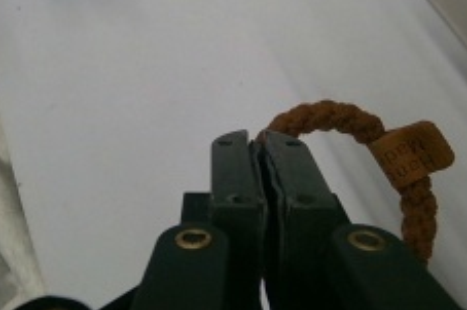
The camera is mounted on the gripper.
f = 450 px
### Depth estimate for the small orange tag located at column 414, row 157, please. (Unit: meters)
Approx. 0.093 m.

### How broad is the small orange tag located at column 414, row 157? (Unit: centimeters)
Approx. 1.4 cm.

